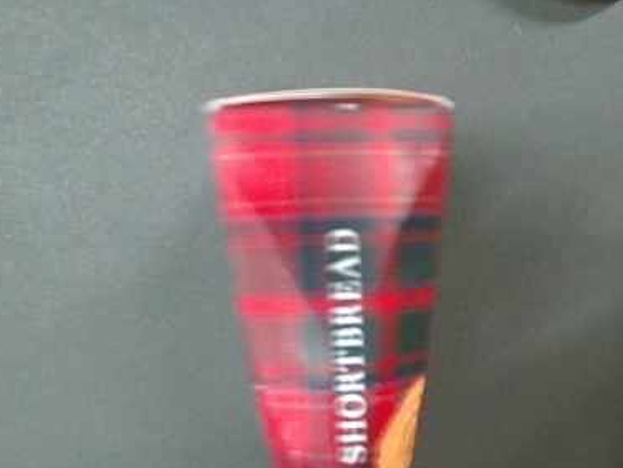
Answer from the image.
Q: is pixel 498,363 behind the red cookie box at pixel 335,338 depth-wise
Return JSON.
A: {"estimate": true}
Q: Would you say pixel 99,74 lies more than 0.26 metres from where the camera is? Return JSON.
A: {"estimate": false}
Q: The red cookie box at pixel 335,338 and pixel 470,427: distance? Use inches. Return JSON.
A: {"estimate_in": 4.5}
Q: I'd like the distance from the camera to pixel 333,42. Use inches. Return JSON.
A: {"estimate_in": 8.2}
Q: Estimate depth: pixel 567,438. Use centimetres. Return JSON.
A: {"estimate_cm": 21.9}
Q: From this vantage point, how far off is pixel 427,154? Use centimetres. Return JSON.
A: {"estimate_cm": 13.0}
